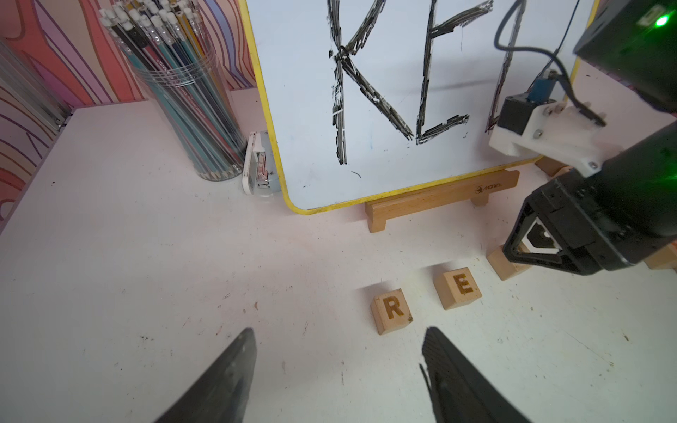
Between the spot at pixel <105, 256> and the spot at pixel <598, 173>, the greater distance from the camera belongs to the spot at pixel <105, 256>.
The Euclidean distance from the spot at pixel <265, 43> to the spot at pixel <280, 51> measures 1.1 centimeters.
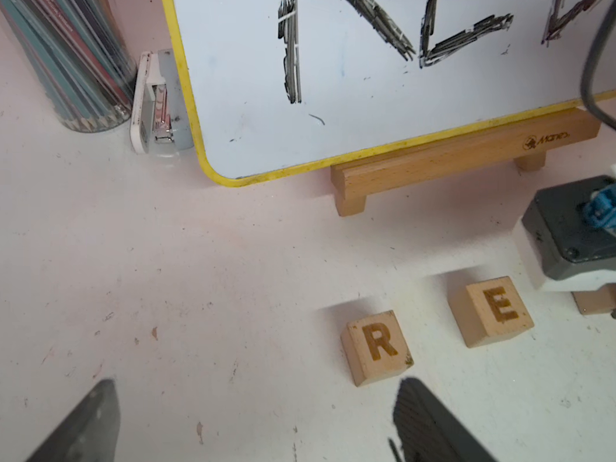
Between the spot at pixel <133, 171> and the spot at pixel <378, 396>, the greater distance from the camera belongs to the spot at pixel <133, 171>.
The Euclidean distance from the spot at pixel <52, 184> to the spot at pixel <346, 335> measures 25.3 centimeters.
